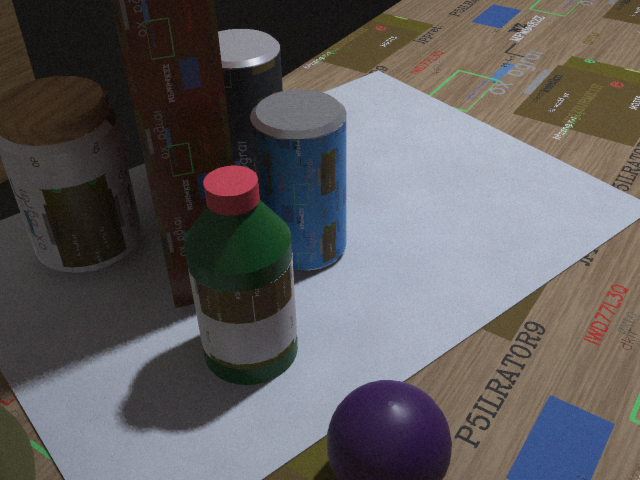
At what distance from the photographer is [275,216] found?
1.368ft

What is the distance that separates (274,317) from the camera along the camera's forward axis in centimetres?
42.7

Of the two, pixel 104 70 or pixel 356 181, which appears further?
pixel 104 70

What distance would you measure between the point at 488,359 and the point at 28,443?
0.287 m

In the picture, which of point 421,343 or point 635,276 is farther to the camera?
point 635,276

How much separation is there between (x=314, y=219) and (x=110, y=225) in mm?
152

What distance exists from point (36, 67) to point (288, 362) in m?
2.877

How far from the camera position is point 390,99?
748 mm

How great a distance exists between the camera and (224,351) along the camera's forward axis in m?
0.439

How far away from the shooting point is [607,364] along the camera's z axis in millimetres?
464

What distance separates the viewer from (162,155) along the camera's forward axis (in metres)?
0.433

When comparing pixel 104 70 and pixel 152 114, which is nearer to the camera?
pixel 152 114

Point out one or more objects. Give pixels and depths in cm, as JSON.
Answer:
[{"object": "bottle", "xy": [242, 280], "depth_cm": 39.9}, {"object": "ball", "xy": [388, 434], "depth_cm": 35.1}]

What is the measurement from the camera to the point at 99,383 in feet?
1.506

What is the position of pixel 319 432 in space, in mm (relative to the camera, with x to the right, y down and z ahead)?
(0, 115, 426)

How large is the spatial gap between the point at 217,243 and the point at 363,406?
0.119 metres

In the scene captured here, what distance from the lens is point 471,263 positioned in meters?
0.542

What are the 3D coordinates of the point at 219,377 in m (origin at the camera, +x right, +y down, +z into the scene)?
(-0.065, 0.089, 0.460)
